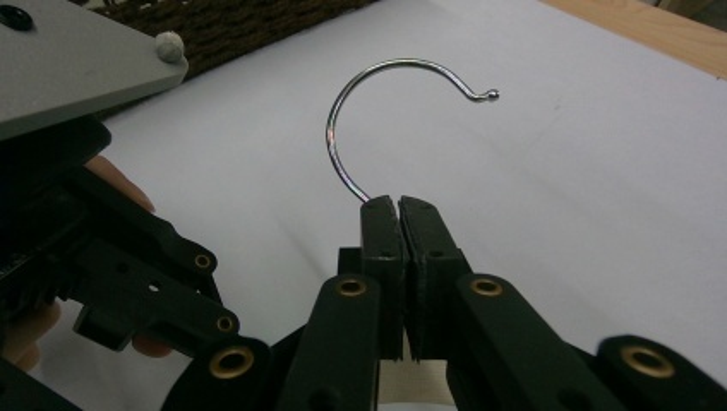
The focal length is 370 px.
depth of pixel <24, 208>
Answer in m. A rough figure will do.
0.10

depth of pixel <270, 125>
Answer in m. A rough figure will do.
0.24

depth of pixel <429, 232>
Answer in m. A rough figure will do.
0.09

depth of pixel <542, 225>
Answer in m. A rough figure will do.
0.19

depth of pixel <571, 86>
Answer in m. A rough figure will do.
0.24

